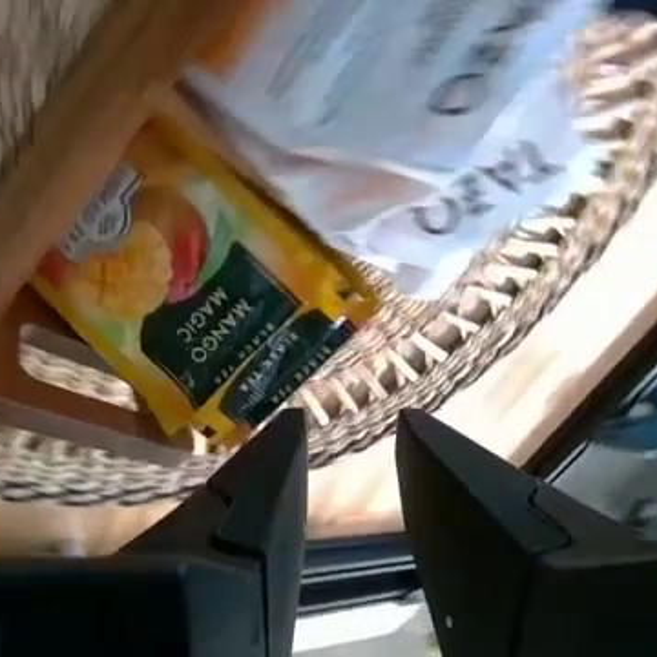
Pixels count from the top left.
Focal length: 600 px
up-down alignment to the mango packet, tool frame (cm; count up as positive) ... 1.0
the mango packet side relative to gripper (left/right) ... left
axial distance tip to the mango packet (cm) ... 5.0
